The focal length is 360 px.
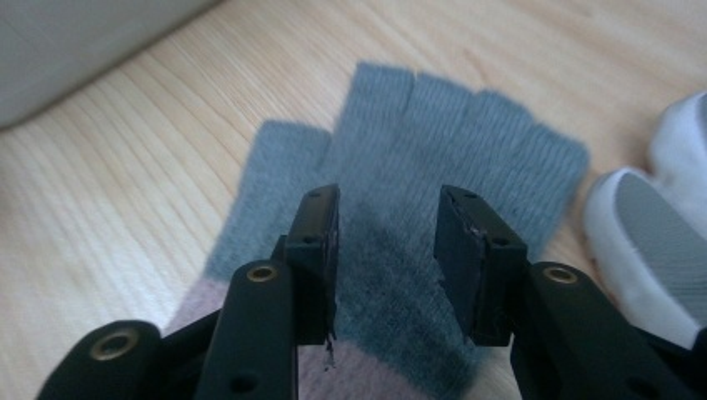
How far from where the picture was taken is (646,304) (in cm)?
9.6

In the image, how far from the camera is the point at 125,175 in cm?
14.3

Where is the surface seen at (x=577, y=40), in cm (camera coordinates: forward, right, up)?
(15.9, 10.0, 7.0)

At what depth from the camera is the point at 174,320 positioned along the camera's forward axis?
11.8 cm

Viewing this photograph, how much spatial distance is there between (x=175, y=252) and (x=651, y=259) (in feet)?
0.484

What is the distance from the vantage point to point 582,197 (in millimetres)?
129

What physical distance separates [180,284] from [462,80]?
0.135 m

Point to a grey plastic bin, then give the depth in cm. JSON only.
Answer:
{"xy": [75, 42], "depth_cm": 14.8}

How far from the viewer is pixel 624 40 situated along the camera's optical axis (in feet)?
0.518

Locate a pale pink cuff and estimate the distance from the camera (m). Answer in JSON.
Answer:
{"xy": [352, 375], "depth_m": 0.110}

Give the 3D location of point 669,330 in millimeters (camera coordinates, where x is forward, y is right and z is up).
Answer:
(92, 80, -33)

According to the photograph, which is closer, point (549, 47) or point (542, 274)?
point (542, 274)

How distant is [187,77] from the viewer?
0.533 ft

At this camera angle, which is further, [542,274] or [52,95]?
[52,95]

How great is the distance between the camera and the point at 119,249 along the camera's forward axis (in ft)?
0.429

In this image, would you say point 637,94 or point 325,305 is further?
point 637,94

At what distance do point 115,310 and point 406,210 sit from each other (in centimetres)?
10.5

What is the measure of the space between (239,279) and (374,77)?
0.375 feet

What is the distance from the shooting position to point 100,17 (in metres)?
0.147
